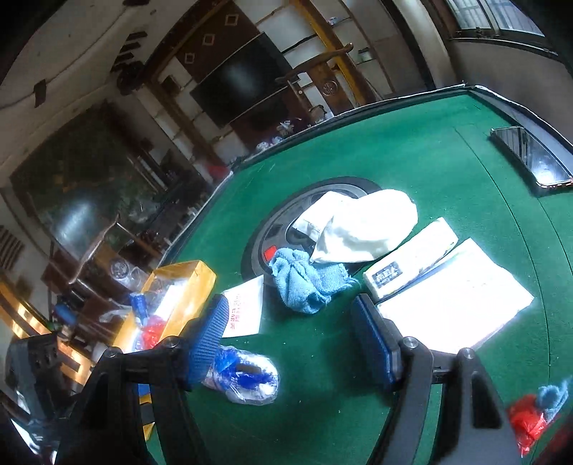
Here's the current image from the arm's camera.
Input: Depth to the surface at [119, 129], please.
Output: Along the camera's viewing axis, the surface at [119, 129] is 244cm out.
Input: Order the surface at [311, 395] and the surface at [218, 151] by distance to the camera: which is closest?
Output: Out of the surface at [311, 395] and the surface at [218, 151], closest to the camera is the surface at [311, 395].
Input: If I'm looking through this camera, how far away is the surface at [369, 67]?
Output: In this image, the depth of the surface at [369, 67] is roughly 149cm.
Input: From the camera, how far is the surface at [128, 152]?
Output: The surface at [128, 152] appears at a camera distance of 261cm.
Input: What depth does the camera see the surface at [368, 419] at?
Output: From where the picture was taken, the surface at [368, 419] is about 11cm away.
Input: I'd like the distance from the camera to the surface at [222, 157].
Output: Along the camera's viewing axis, the surface at [222, 157] is 294cm out.
